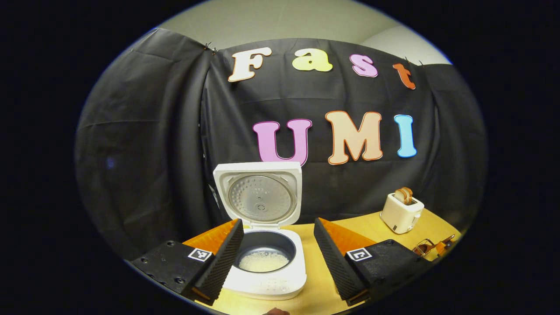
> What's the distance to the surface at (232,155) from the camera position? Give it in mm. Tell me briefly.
Approximately 683 millimeters.
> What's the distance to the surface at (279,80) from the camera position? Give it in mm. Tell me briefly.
Approximately 622 millimeters.
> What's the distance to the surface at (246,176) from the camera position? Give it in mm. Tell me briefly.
Approximately 333 millimeters.
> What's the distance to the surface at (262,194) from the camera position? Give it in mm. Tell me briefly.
Approximately 352 millimeters.
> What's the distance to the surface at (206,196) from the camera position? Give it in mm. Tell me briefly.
Approximately 638 millimeters.
